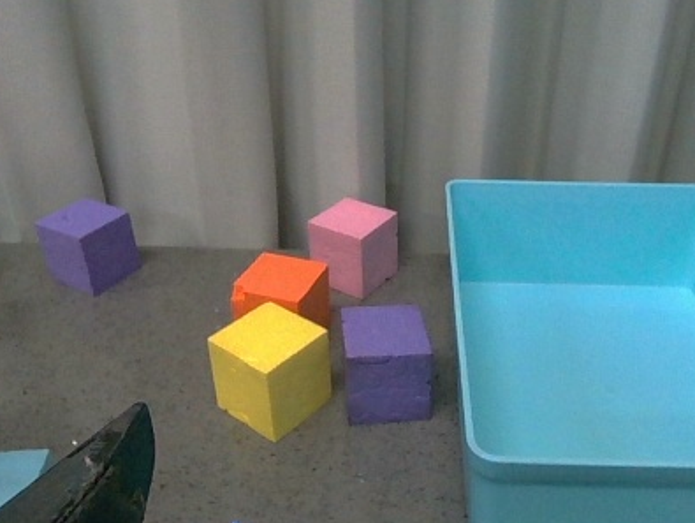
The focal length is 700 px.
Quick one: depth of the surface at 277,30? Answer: around 63.8 cm
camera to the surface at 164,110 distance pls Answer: around 65.1 cm
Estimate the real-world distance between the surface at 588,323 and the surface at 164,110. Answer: around 42.4 cm
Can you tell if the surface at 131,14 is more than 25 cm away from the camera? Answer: yes
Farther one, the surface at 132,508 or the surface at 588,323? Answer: the surface at 588,323
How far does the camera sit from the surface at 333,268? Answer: around 63.9 cm
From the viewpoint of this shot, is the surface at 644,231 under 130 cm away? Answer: yes
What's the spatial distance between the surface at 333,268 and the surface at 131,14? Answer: around 28.3 cm
